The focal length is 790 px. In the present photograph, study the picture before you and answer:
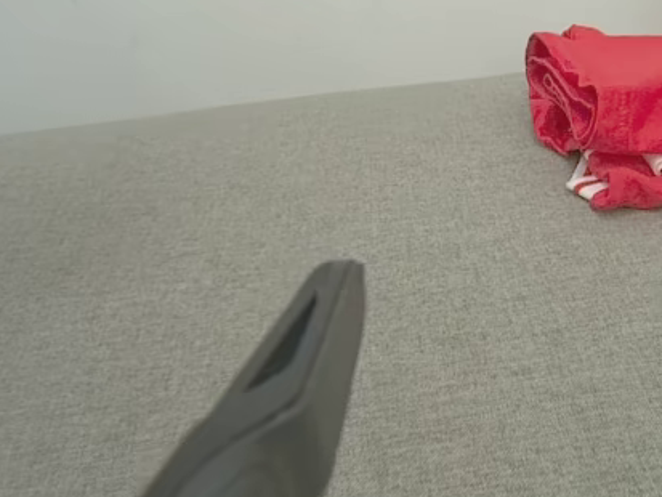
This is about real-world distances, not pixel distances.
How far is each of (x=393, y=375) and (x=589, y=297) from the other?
7.6 cm

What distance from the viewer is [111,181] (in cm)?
40.8

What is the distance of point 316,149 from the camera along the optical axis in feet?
1.33

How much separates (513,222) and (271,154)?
14.3cm

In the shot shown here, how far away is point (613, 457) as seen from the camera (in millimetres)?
212

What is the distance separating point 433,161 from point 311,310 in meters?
0.28

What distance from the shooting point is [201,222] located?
13.93 inches

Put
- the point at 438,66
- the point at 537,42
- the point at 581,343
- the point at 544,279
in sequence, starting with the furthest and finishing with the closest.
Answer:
the point at 438,66 → the point at 537,42 → the point at 544,279 → the point at 581,343

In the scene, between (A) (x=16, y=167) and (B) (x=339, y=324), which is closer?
(B) (x=339, y=324)

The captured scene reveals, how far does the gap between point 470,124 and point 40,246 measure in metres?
0.20

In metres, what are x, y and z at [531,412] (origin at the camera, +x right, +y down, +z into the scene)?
(0.059, 0.050, 0.231)

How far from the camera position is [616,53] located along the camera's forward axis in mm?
378

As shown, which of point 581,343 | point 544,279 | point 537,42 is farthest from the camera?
point 537,42

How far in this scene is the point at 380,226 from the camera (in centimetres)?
32.9

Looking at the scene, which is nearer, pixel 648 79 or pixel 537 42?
pixel 648 79

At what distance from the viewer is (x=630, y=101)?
308 mm

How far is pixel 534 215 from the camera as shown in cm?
31.7

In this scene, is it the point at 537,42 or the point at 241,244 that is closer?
the point at 241,244

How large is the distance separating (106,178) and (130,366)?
149 mm

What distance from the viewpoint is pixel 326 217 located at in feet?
1.12

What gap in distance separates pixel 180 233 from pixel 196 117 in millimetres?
147

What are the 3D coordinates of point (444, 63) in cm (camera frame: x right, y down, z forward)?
(9.2, -15.3, 64.7)

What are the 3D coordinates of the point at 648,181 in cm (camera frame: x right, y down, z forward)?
(12.7, -2.8, 30.1)
